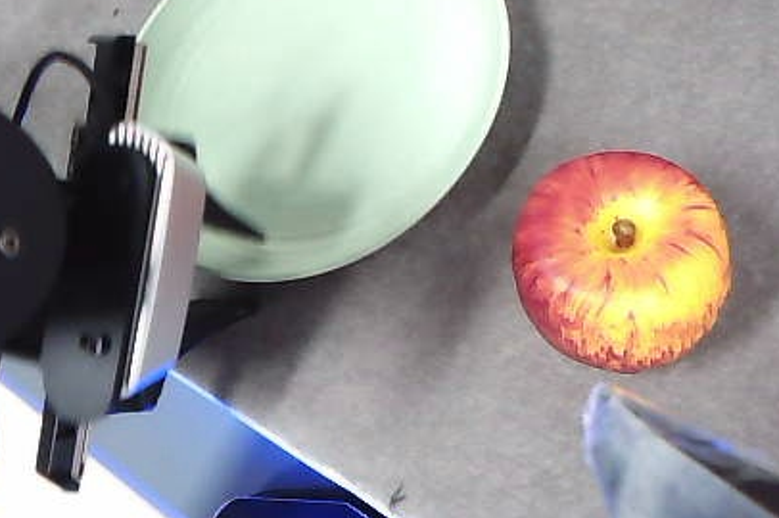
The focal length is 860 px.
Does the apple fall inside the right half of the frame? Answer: yes
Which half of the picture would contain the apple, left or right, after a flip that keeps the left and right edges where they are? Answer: right
